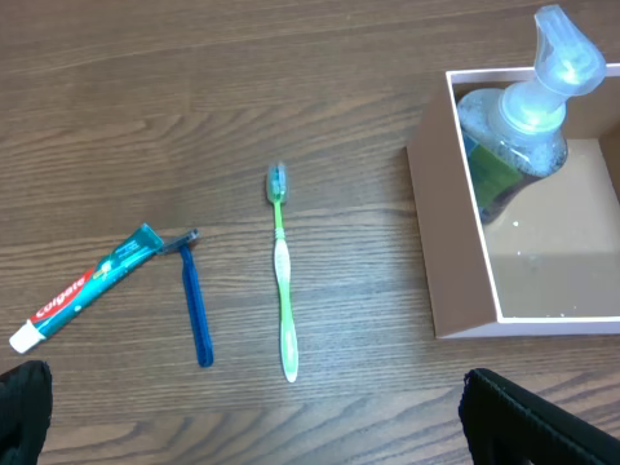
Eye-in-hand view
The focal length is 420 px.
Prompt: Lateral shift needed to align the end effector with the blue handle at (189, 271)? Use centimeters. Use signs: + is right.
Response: -6.0

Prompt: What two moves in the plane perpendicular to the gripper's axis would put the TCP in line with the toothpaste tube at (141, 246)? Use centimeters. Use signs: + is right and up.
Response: -10.4, -10.3

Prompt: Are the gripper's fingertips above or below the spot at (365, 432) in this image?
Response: above

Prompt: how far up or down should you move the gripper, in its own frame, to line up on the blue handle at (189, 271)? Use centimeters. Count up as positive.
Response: -11.9

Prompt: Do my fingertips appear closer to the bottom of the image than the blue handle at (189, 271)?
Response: yes

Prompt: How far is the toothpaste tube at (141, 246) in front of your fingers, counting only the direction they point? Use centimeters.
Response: 26.1

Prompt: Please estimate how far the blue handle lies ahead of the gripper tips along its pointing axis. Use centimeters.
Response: 24.3

